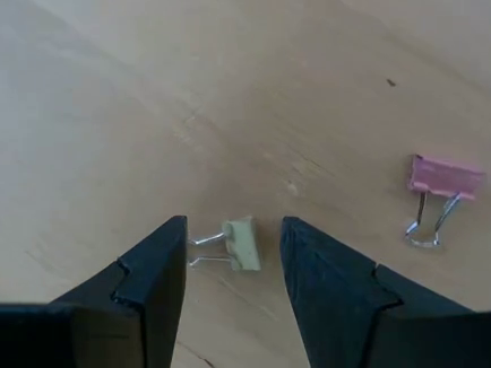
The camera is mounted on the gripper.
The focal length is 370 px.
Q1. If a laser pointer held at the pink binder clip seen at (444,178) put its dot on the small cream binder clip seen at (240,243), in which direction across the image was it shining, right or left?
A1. Left.

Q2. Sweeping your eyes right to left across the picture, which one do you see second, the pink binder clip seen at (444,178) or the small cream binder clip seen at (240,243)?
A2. The small cream binder clip.

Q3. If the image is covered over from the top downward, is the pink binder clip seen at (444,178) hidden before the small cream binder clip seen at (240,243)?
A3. Yes.

